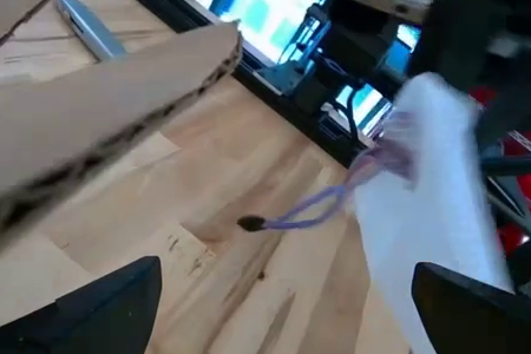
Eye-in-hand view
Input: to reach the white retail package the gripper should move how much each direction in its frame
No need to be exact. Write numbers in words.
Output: sixty-four millimetres to the right, one millimetre up and fifty-one millimetres forward
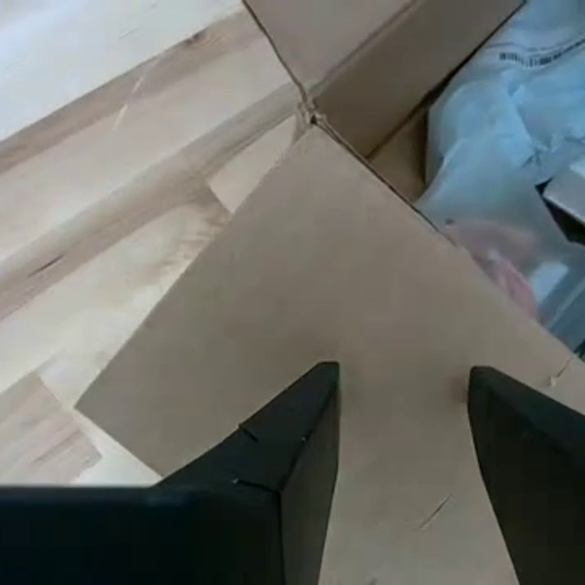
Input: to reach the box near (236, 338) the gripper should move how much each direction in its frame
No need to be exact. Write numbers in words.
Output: thirty-five millimetres to the left, four millimetres up and seventeen millimetres forward
